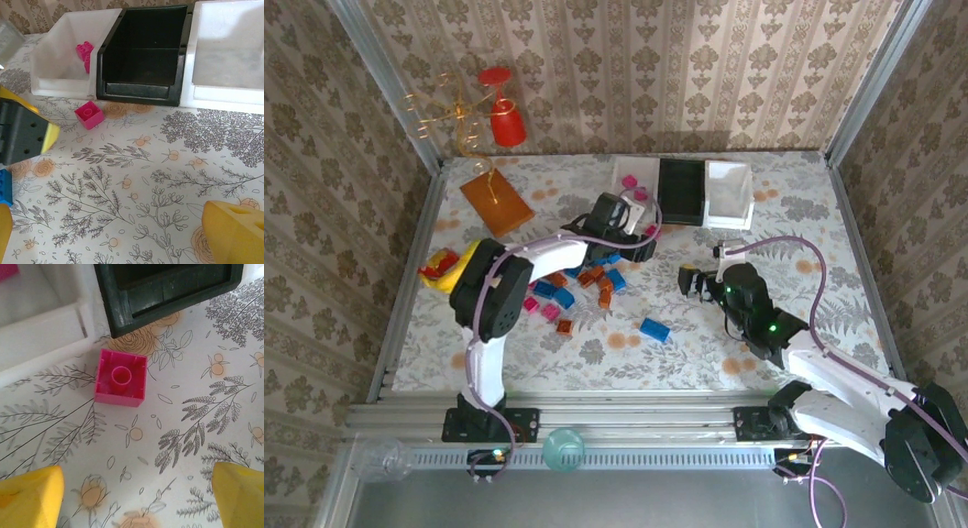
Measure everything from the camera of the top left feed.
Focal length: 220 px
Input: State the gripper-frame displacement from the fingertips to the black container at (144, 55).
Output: 7.9 centimetres to the right, 3.1 centimetres up, 36.1 centimetres forward.
